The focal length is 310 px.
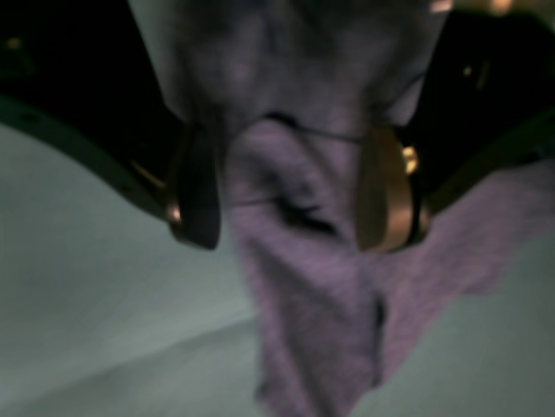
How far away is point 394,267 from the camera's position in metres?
0.142

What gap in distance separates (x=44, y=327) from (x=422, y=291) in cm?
16.2

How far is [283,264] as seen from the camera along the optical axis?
0.455ft

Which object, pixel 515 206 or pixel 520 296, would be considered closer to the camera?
pixel 515 206

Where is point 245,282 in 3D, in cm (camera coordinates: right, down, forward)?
(-1.5, 3.6, 14.9)

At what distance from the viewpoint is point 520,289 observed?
26.2cm

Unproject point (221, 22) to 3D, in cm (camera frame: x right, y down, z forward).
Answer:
(-2.5, -8.4, 14.2)

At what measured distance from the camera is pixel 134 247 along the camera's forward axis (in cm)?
12.9

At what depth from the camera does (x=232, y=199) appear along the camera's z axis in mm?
136

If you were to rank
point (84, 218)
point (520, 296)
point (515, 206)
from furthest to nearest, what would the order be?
point (520, 296)
point (515, 206)
point (84, 218)

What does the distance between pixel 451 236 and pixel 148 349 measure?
15.8cm

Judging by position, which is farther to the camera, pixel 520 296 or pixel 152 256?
pixel 520 296

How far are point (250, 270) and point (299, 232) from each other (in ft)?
0.089

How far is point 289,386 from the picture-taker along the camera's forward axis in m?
0.132

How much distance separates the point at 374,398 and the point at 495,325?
0.134 m

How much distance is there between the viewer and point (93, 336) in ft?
0.397

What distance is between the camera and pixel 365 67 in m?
0.164

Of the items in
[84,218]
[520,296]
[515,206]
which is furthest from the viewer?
[520,296]

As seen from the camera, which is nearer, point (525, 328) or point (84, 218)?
point (84, 218)

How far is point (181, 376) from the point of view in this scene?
5.29 inches

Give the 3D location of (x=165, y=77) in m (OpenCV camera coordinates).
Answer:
(-0.047, -0.055, 0.132)

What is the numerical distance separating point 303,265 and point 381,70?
0.385 ft

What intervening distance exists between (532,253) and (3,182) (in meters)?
0.364
